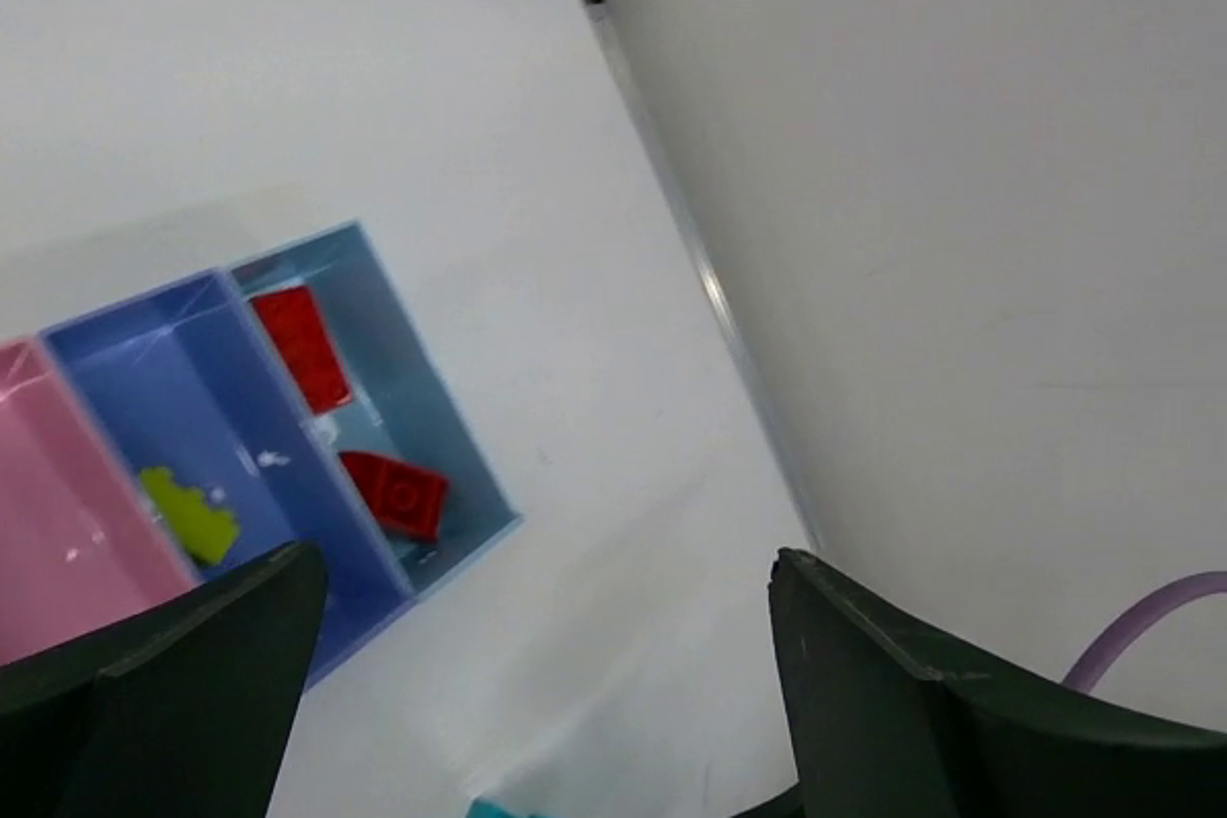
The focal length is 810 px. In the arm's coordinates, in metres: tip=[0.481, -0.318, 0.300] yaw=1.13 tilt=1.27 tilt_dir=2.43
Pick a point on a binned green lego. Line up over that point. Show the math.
Binned green lego: at (190, 512)
Where the gripper would land: (141, 643)
Offset right in the image ≈ 0.003 m
Offset up in the image ≈ 0.054 m
Image right, in the arm's axes = (cos(yaw), sin(yaw)) = (cos(1.13), sin(1.13)) = (0.427, 0.904)
Image up, in the arm's axes = (-sin(yaw), cos(yaw)) = (-0.904, 0.427)
Move = offset right * image right + offset up * image up = 0.003 * (0.427, 0.904) + 0.054 * (-0.904, 0.427) = (-0.048, 0.026) m
Target = tip + move = (0.481, -0.318) + (-0.048, 0.026) = (0.433, -0.292) m
Length of the move = sqrt((-0.048)^2 + 0.026^2) = 0.055 m
Lined up already (within 0.02 m)? 0.055 >= 0.02, so no
